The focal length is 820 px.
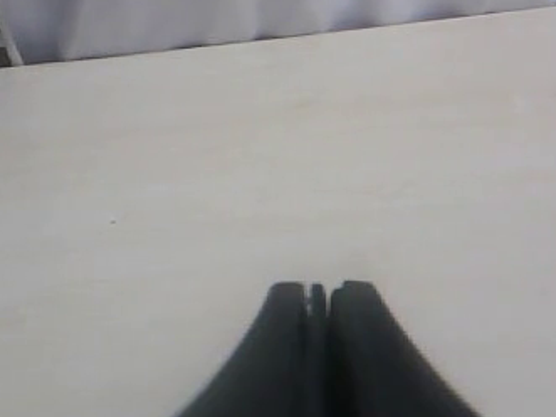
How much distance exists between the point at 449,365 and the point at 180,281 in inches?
6.05

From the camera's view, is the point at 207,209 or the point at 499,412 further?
the point at 207,209

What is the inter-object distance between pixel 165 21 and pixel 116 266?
283 mm

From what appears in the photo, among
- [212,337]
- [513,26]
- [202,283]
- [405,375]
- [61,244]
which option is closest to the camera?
[405,375]

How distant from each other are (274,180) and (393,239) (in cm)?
9.8

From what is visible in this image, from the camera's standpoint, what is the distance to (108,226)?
19.80 inches

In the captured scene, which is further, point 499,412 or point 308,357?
point 499,412

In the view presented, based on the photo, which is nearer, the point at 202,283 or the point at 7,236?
the point at 202,283

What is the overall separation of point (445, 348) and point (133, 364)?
14.9 centimetres

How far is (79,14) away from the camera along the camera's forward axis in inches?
27.09

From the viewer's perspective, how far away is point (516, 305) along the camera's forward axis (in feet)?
1.311

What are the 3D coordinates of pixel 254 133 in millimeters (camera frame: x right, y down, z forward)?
(-16, -51, 568)

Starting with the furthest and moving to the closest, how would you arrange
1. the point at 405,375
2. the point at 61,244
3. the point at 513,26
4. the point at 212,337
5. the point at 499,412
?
the point at 513,26
the point at 61,244
the point at 212,337
the point at 499,412
the point at 405,375

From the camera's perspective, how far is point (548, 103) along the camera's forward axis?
0.549 metres

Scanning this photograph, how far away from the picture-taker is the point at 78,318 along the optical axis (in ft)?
1.442

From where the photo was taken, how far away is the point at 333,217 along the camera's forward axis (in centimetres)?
47.8

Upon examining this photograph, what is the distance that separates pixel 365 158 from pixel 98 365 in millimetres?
210

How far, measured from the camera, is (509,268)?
422 millimetres

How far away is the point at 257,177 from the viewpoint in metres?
0.523

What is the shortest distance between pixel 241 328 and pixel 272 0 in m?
0.341

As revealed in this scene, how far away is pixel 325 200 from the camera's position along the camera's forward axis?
493 millimetres

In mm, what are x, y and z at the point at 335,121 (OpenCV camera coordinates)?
(39, -60, 566)

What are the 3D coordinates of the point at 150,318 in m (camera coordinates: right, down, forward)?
(-0.064, 0.056, 0.430)
